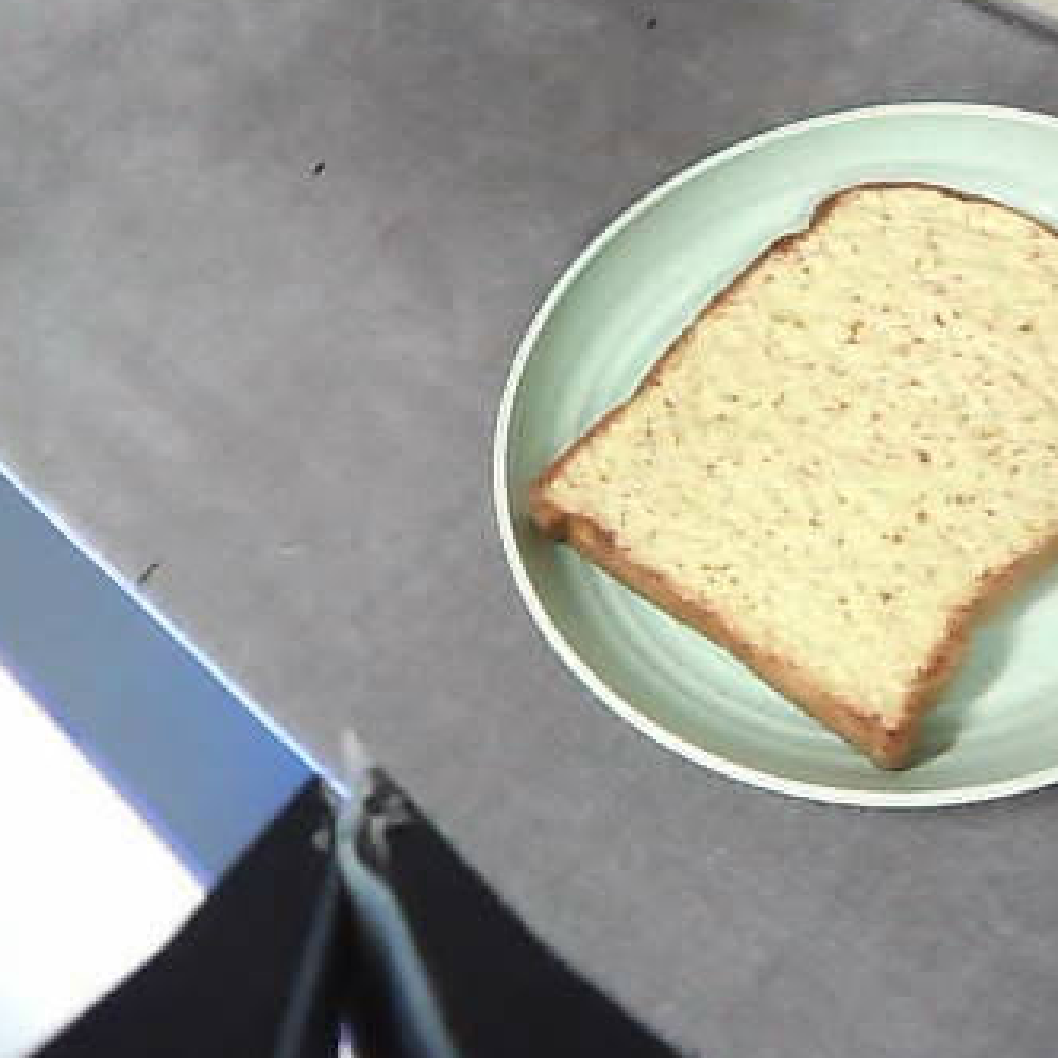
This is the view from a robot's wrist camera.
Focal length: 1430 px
A grasp on the bread requires a jaw opening of about 109 millimeters.
